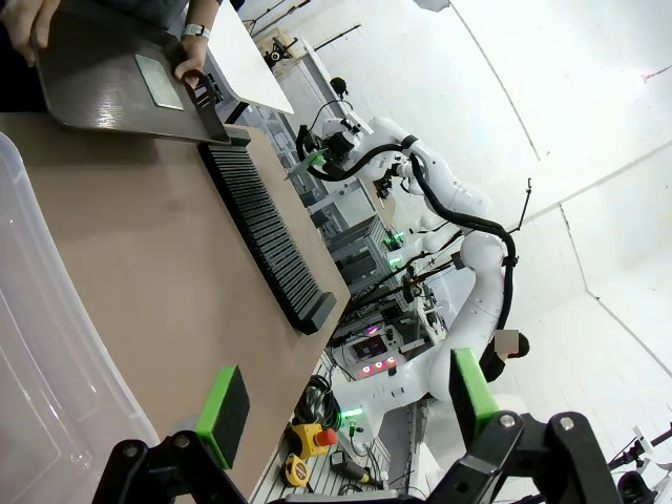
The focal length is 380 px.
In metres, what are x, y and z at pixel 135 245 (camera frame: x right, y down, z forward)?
(-0.276, -0.017, 0.474)

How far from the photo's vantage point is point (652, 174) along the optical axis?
340.6 centimetres

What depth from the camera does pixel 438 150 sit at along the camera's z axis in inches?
161.83

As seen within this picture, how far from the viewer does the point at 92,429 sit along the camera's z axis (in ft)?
0.905

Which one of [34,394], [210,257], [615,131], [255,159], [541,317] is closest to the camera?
[34,394]

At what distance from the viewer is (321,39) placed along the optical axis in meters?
3.945

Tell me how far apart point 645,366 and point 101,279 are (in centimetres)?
373.1

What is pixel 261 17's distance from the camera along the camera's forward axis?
12.796 ft

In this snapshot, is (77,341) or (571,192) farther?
(571,192)

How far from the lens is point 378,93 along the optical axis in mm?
4034

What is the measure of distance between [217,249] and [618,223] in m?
4.837

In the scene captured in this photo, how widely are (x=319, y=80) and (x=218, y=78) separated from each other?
102.16 inches

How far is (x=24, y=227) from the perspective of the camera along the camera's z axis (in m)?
0.249

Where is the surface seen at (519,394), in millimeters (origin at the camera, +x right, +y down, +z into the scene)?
(1850, 1383, 3379)

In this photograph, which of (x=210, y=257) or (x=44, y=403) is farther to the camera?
(x=210, y=257)

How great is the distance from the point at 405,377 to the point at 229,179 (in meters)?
0.669

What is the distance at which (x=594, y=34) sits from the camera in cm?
303.1

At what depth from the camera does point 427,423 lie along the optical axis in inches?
160.28

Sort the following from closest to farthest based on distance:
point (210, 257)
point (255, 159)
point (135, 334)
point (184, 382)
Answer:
point (135, 334), point (184, 382), point (210, 257), point (255, 159)

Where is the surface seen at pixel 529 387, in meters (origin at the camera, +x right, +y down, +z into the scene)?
(1.958, 1.321, 3.360)

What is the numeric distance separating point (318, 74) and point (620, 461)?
3.632 m

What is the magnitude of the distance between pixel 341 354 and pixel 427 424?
1.913 m

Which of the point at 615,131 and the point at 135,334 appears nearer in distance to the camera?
the point at 135,334
